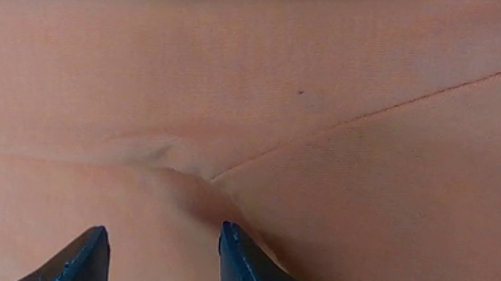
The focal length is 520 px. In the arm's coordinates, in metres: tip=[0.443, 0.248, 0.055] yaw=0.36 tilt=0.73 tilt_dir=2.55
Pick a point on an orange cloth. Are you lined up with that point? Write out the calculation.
Orange cloth: pixel (329, 49)
Going straight down, the gripper lands at: (194, 211)
Error right in the image ≈ 0.040 m
Error up in the image ≈ 0.052 m
Image right, in the arm's axes = (cos(yaw), sin(yaw)) = (cos(0.36), sin(0.36)) = (0.936, 0.352)
Image up, in the arm's axes = (-sin(yaw), cos(yaw)) = (-0.352, 0.936)
Move = error right × image right + error up × image up = 0.040 × (0.936, 0.352) + 0.052 × (-0.352, 0.936) = (0.019, 0.063) m
Goal = tip + move = (0.443, 0.248) + (0.019, 0.063) = (0.462, 0.311) m
Length of the move = √(0.019² + 0.063²) = 0.066 m
Lined up (within 0.02 m)? 0.066 ≥ 0.02, so no
